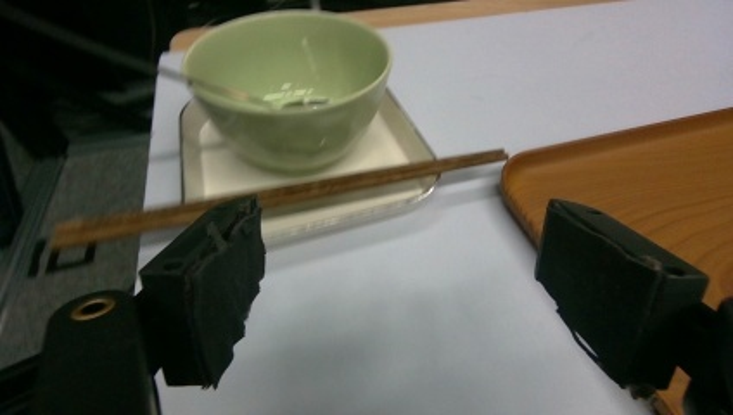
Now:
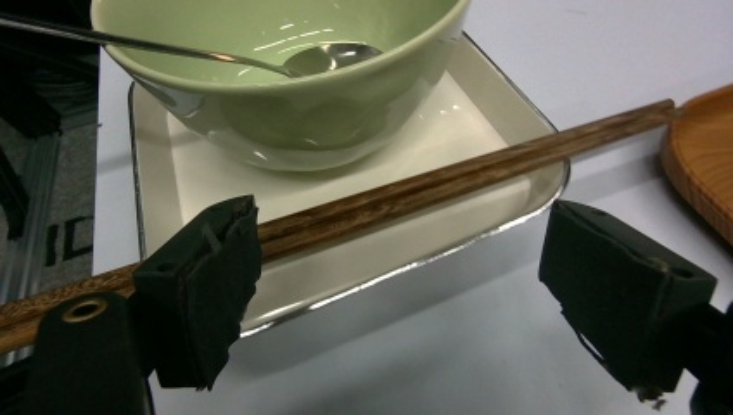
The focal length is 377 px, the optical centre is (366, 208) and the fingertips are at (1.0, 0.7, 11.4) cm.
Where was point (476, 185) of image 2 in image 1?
[382, 182]
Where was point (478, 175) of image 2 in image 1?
[383, 176]
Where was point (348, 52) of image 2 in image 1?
[321, 105]
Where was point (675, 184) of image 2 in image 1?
[506, 201]
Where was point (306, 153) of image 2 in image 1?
[288, 153]
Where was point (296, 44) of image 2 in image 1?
[291, 98]
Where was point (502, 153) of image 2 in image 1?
[399, 165]
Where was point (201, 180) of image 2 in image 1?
[219, 172]
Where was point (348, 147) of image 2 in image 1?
[312, 154]
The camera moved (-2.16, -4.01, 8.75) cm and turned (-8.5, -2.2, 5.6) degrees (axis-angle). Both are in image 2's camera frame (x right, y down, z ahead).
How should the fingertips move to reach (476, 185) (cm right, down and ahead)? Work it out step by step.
Match in image 1: (382, 182)
Lens distortion: small
Corrected for the turn = (382, 182) rotated by (8.5, 2.2, -5.6) degrees = (392, 123)
Disparity in x = 392 − 476 = -84 px
Pixels from centre = 392 − 366 = 26 px
Depth = (focal length × move right − pixels from centre × move ahead) ÷ disparity = (377 × (-2.16) − 26 × 8.75) ÷ (-84) = (-814.32 − 227.5) ÷ (-84) = -1041.82 ÷ (-84) = 12.4 cm
Right of the camera = (x − centre x) × depth ÷ focal length = (476 − 366) × 12.4 ÷ 377 = 3.6 cm
Down from the camera = (y − centre y) × depth ÷ focal length = (185 − 208) × 12.4 ÷ 377 = -0.8 cm
From the fingertips = (right, down, depth) − fingertips = (3.6, -0.8, 12.4) − (1.0, 0.7, 11.4) = (2.6, -1.5, 1.0) cm
Is that point where the fingertips would close? maybe
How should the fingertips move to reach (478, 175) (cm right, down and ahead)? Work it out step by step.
Match in image 1: (383, 176)
Lens distortion: small
Corrected for the turn = (383, 176) rotated by (8.5, 2.2, -5.6) degrees = (392, 116)
Disparity in x = 392 − 478 = -86 px
Pixels from centre = 392 − 366 = 26 px
Depth = (focal length × move right − pixels from centre × move ahead) ÷ disparity = (377 × (-2.16) − 26 × 8.75) ÷ (-86) = (-814.32 − 227.5) ÷ (-86) = -1041.82 ÷ (-86) = 12.1 cm
Right of the camera = (x − centre x) × depth ÷ focal length = (478 − 366) × 12.1 ÷ 377 = 3.6 cm
Down from the camera = (y − centre y) × depth ÷ focal length = (175 − 208) × 12.1 ÷ 377 = -1.1 cm
From the fingertips = (right, down, depth) − fingertips = (3.6, -1.1, 12.1) − (1.0, 0.7, 11.4) = (2.6, -1.8, 0.7) cm
Is that point where the fingertips would close? maybe
